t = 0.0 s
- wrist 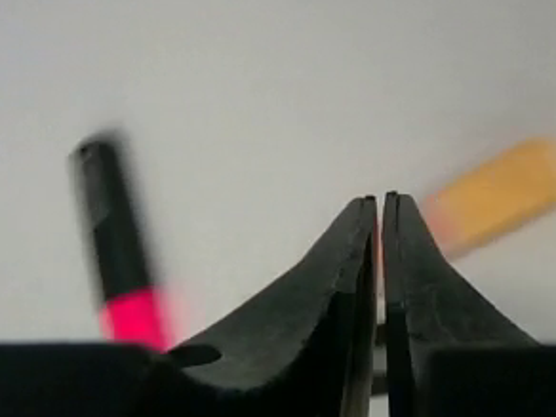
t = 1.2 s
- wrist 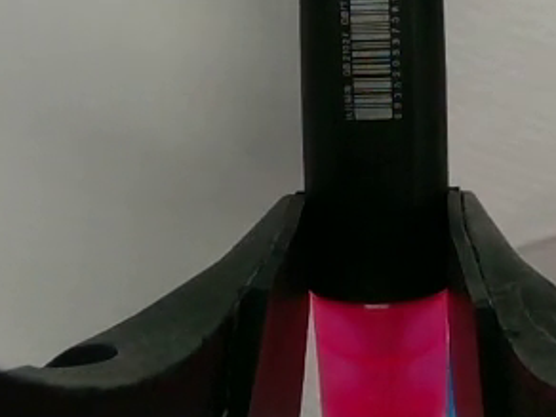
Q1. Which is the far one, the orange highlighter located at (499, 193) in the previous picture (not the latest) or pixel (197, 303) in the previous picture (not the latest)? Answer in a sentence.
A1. Pixel (197, 303) in the previous picture (not the latest) is further.

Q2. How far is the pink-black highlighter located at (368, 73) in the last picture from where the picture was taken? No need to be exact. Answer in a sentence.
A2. It's about 125 millimeters away.

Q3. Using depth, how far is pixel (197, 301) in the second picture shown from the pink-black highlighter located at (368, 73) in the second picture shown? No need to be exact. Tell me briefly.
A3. roughly 50 millimeters

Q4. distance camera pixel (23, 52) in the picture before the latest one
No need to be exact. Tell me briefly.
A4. Roughly 382 millimeters.

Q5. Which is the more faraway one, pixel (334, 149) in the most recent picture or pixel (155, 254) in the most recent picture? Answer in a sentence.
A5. Pixel (155, 254) in the most recent picture is more distant.

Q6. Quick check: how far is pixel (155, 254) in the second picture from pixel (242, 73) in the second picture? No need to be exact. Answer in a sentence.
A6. The distance is about 57 millimeters.

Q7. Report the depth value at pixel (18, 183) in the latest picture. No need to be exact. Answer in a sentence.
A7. The camera is 224 millimeters from pixel (18, 183) in the latest picture.

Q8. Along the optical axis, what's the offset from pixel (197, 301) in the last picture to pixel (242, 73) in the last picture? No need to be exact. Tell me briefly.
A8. About 108 millimeters further away.

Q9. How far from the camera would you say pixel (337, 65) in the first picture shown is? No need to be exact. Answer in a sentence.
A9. I'd estimate 291 millimeters.

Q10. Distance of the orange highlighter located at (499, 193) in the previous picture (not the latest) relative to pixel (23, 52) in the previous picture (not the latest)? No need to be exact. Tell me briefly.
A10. ~250 millimeters

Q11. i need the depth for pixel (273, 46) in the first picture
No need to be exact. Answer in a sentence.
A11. It's roughly 306 millimeters from the lens.

